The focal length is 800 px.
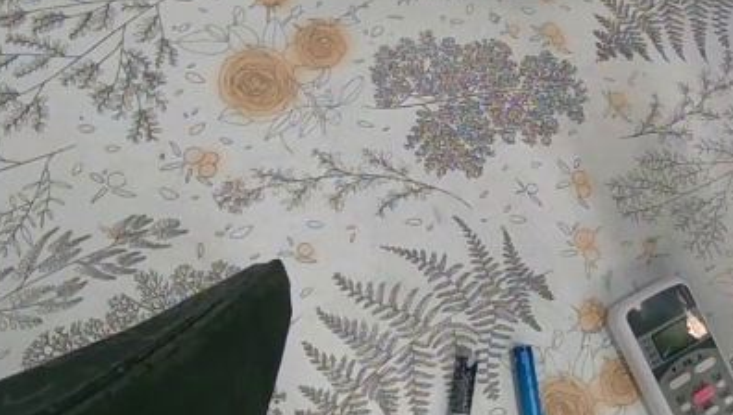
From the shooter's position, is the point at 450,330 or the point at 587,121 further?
the point at 587,121

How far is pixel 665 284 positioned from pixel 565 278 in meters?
0.058

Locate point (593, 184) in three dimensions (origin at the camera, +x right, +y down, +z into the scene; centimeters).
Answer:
(13.4, -1.4, 45.5)

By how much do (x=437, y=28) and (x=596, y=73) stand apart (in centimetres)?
10.3

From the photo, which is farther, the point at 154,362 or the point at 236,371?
the point at 236,371

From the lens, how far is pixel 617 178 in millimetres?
459

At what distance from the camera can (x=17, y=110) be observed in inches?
16.22

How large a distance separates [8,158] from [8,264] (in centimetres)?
5.0

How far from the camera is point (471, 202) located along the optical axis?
439mm

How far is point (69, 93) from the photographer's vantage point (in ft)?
1.371

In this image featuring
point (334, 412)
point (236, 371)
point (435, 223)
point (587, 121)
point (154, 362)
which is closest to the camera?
point (154, 362)

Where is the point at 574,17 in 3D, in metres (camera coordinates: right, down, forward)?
(0.131, -0.120, 0.484)

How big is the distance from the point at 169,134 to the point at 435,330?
166mm

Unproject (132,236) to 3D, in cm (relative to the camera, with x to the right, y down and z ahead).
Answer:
(-10.7, 1.3, 40.5)

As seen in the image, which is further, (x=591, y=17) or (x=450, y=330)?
(x=591, y=17)

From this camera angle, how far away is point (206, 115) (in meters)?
0.426

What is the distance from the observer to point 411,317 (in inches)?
16.40

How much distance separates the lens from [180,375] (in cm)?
11.0

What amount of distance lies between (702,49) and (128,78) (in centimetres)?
34.8

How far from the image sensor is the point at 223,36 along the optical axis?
439mm

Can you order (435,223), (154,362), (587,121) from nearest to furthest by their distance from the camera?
(154,362), (435,223), (587,121)

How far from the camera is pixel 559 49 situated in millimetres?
476

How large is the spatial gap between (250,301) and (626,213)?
362mm
